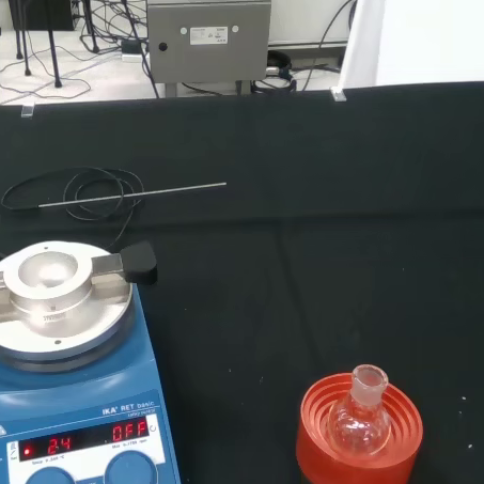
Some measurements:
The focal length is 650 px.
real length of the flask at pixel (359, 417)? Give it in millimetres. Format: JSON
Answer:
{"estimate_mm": 74}
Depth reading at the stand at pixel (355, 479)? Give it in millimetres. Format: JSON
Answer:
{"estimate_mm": 503}
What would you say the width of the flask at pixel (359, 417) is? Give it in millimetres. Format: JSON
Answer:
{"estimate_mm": 43}
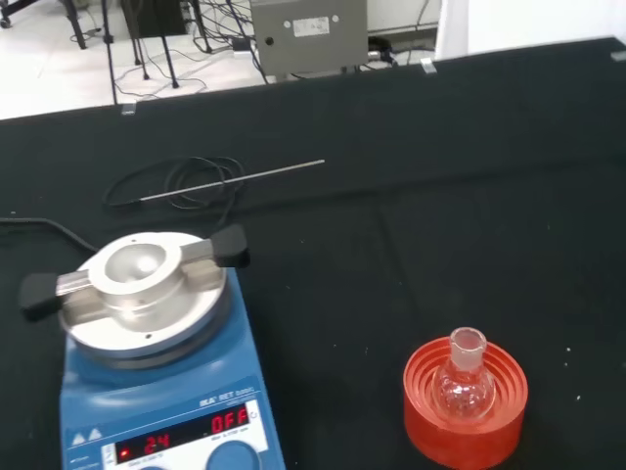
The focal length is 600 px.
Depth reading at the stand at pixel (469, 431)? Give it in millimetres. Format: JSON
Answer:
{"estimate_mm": 440}
